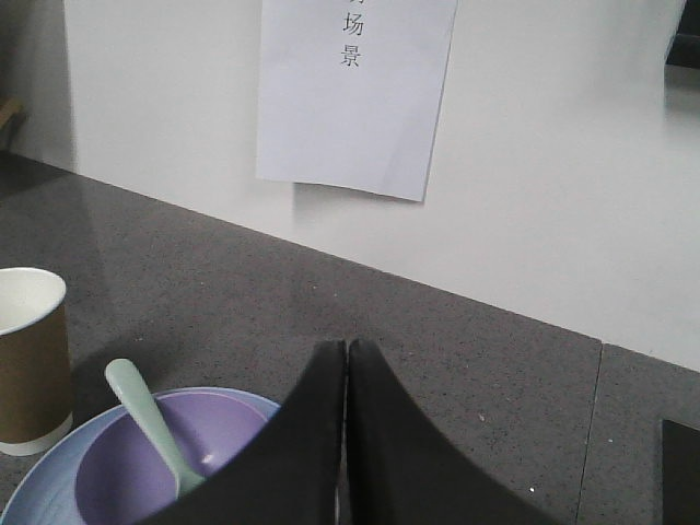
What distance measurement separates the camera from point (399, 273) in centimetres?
70.7

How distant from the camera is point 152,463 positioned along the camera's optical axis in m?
0.41

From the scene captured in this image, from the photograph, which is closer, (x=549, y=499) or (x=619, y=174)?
(x=549, y=499)

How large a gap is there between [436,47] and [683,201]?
0.28m

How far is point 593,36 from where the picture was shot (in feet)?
1.67

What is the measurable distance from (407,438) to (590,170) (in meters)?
0.54

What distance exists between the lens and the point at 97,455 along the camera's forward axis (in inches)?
14.63

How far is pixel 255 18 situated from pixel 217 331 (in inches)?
14.90

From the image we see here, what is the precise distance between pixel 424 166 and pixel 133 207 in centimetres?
46.9

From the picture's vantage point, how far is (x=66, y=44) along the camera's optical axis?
0.83 meters

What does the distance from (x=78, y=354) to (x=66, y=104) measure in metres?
0.51

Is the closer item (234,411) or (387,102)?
(234,411)

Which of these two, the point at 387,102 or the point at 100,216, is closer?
the point at 387,102

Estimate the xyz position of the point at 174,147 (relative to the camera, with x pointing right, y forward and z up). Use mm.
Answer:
(-258, 804, 142)

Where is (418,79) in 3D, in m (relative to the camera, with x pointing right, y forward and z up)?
(0.074, 0.591, 0.178)

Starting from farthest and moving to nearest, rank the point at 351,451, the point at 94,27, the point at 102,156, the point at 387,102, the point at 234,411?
1. the point at 102,156
2. the point at 94,27
3. the point at 387,102
4. the point at 234,411
5. the point at 351,451

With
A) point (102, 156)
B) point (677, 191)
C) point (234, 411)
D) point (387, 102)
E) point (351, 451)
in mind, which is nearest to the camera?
point (351, 451)

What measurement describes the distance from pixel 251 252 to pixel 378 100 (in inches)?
10.70

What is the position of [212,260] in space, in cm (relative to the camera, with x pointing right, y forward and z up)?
(-17.9, 71.1, -2.2)

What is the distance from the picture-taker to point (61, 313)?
0.40 metres

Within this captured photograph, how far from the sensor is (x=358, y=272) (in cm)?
70.8

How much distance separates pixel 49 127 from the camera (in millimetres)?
918

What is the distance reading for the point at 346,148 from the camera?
0.65 m
